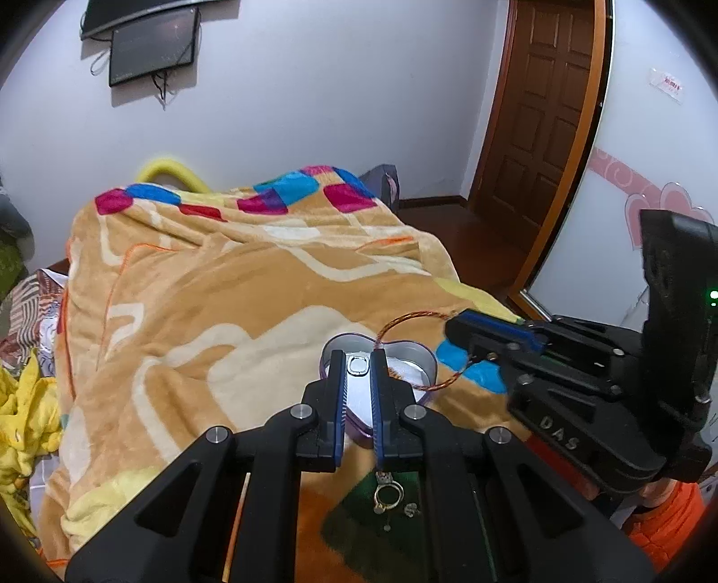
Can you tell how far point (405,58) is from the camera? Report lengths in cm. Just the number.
114.3

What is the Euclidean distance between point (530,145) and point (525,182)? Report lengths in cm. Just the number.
26.6

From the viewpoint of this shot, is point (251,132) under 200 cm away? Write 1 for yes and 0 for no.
1

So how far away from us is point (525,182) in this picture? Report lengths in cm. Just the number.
154.4

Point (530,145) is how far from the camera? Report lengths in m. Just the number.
1.401

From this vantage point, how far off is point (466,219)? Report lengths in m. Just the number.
1.961

